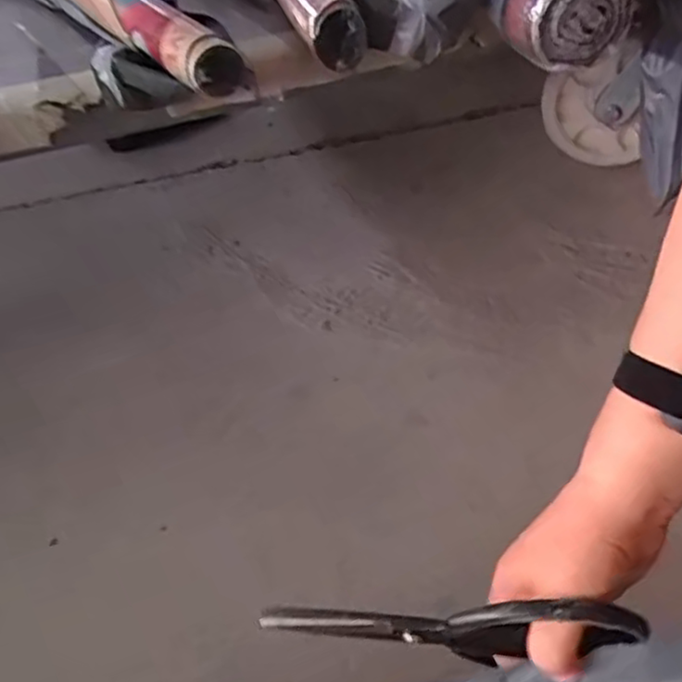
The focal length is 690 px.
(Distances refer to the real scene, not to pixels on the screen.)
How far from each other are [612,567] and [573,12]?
448mm

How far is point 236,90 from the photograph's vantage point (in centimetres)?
60.0

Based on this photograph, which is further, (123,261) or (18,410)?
(123,261)

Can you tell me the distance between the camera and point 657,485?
0.350 m

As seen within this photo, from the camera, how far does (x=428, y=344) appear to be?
783mm

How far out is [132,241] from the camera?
1.106 meters

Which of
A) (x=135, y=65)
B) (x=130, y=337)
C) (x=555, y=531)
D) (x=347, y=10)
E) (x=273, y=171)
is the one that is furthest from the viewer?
(x=273, y=171)

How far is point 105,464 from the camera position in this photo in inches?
27.61

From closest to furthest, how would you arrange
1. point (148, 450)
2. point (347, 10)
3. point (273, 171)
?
point (347, 10) < point (148, 450) < point (273, 171)

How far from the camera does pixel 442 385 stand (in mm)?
738

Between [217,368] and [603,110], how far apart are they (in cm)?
62.0

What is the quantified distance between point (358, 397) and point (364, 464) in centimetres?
8.3

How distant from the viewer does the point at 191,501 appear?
66.1 cm

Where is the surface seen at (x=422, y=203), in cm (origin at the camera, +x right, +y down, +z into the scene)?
(11.9, -20.0, 100.5)

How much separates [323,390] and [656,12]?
1.775 ft

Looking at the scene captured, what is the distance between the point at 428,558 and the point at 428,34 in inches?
17.60

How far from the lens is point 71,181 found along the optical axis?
3.514 feet

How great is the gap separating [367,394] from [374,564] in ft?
0.664

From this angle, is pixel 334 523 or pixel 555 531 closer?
pixel 555 531

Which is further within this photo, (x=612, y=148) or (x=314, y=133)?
(x=314, y=133)

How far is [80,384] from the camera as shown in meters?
0.762

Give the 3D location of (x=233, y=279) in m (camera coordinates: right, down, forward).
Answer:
(-0.139, -0.080, 0.914)

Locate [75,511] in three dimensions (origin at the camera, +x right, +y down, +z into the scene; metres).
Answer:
(-0.242, 0.156, 0.653)
